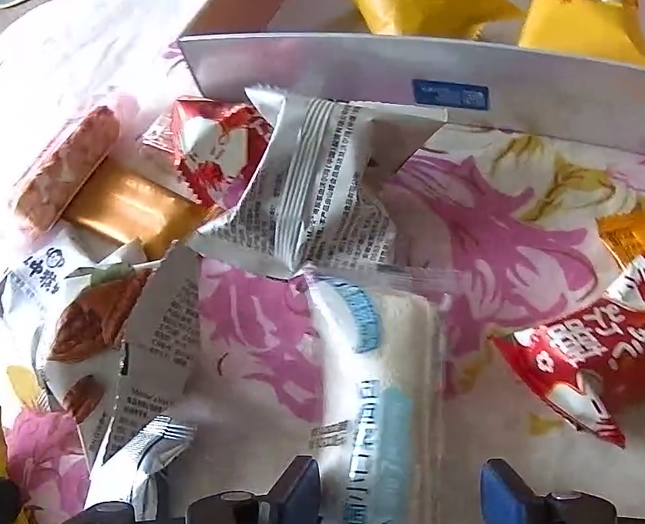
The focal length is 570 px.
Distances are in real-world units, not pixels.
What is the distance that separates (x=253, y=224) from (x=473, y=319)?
0.082 metres

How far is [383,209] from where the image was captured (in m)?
0.205

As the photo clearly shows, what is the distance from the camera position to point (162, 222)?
0.798 ft

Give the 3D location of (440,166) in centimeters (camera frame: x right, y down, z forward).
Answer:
(4.8, -4.0, 23.1)

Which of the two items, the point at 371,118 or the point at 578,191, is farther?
the point at 578,191

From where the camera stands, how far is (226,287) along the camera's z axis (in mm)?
228

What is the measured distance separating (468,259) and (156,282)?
10.9 centimetres

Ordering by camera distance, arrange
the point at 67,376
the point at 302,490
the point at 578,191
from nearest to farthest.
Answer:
the point at 302,490, the point at 67,376, the point at 578,191

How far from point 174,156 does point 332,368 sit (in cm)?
13.4

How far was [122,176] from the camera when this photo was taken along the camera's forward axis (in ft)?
0.886

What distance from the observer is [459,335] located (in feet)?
0.622

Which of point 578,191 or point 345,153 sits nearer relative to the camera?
point 345,153

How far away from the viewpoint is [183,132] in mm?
230

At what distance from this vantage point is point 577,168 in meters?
0.217

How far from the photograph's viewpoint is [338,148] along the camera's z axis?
190 millimetres

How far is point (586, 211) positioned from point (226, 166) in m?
0.145

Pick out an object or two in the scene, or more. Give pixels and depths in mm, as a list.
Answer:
- long white bread pack [382, 407]: 153 mm
- red packet [621, 361]: 141 mm

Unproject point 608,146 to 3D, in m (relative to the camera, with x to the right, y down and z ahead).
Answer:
(0.119, -0.053, 0.220)
